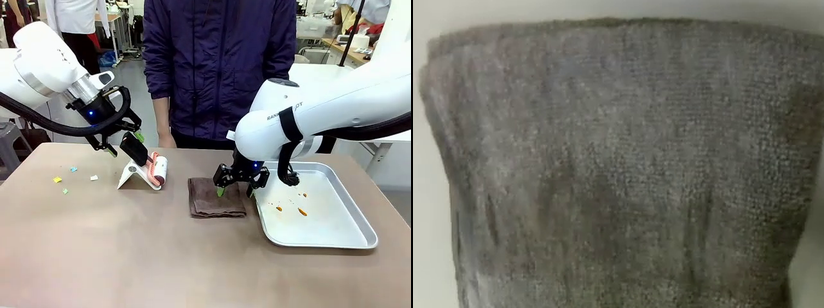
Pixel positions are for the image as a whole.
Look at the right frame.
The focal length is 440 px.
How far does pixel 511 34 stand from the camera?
16.7 cm

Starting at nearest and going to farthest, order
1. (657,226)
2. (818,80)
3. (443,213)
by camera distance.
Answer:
(818,80), (657,226), (443,213)

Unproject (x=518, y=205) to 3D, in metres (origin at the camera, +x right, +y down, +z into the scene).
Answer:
(-0.041, 0.020, 0.178)

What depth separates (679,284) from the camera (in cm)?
16.0

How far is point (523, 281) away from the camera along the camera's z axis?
182 mm

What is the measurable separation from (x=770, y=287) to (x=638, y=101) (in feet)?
0.27

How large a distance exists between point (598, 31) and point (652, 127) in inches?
1.52

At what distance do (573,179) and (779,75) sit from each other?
0.279 feet

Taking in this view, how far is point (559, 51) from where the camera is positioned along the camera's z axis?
154 millimetres

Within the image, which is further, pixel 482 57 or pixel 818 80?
pixel 482 57

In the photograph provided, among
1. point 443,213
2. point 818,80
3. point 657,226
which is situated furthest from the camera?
point 443,213

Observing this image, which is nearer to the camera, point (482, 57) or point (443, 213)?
point (482, 57)

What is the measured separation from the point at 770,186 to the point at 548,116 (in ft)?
0.28

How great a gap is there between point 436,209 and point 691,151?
5.26 inches

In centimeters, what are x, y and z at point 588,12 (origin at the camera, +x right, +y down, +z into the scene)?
(-1.1, -5.5, 16.5)

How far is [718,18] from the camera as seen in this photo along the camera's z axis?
149 mm

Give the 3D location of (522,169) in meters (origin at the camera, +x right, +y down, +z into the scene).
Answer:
(-0.038, 0.006, 0.174)

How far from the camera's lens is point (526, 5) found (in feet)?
0.57

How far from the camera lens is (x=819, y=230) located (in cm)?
14.9

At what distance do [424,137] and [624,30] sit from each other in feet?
0.38

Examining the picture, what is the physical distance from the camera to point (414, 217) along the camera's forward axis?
21.7cm

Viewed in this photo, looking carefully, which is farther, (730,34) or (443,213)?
(443,213)

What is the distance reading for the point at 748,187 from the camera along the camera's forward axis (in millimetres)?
145
